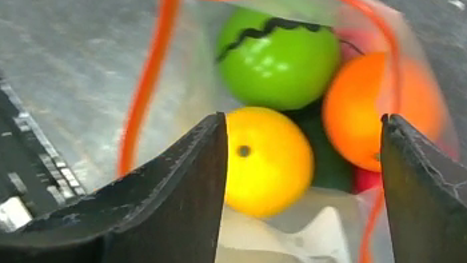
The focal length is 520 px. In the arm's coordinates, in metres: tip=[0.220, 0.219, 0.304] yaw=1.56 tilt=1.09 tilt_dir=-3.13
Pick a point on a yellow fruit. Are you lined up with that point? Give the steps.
Yellow fruit: pixel (270, 166)
Spot straight below the gripper: (317, 149)
Error right in the picture ≈ -0.025 m
Error up in the picture ≈ -0.012 m
Picture right, in the arm's axes = (cos(yaw), sin(yaw)) = (cos(1.56), sin(1.56)) = (0.011, 1.000)
Picture up, in the arm's axes = (-sin(yaw), cos(yaw)) = (-1.000, 0.011)
Move = error right × picture right + error up × picture up = -0.025 × (0.011, 1.000) + (-0.012) × (-1.000, 0.011) = (0.012, -0.025) m
New position = tip + move = (0.220, 0.219) + (0.012, -0.025) = (0.232, 0.194) m
Distance to move = √(0.012² + (-0.025)²) = 0.028 m
Lined up (within 0.02 m)? 0.028 ≥ 0.02, so no
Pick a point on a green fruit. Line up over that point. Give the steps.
Green fruit: pixel (278, 63)
Spot straight below the gripper: (317, 149)
Error right in the picture ≈ -0.024 m
Error up in the picture ≈ 0.053 m
Picture right, in the arm's axes = (cos(yaw), sin(yaw)) = (cos(1.56), sin(1.56)) = (0.011, 1.000)
Picture up, in the arm's axes = (-sin(yaw), cos(yaw)) = (-1.000, 0.011)
Move = error right × picture right + error up × picture up = -0.024 × (0.011, 1.000) + 0.053 × (-1.000, 0.011) = (-0.053, -0.023) m
New position = tip + move = (0.220, 0.219) + (-0.053, -0.023) = (0.167, 0.196) m
Distance to move = √((-0.053)² + (-0.023)²) = 0.058 m
Lined up before the move (within 0.02 m)? 0.058 ≥ 0.02, so no
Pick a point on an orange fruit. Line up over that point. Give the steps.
Orange fruit: pixel (352, 114)
Spot straight below the gripper: (317, 149)
Error right in the picture ≈ 0.023 m
Error up in the picture ≈ 0.020 m
Picture right, in the arm's axes = (cos(yaw), sin(yaw)) = (cos(1.56), sin(1.56)) = (0.011, 1.000)
Picture up, in the arm's axes = (-sin(yaw), cos(yaw)) = (-1.000, 0.011)
Move = error right × picture right + error up × picture up = 0.023 × (0.011, 1.000) + 0.020 × (-1.000, 0.011) = (-0.020, 0.023) m
New position = tip + move = (0.220, 0.219) + (-0.020, 0.023) = (0.200, 0.242) m
Distance to move = √((-0.020)² + 0.023²) = 0.030 m
Lined up before the move (within 0.02 m)? 0.030 ≥ 0.02, so no
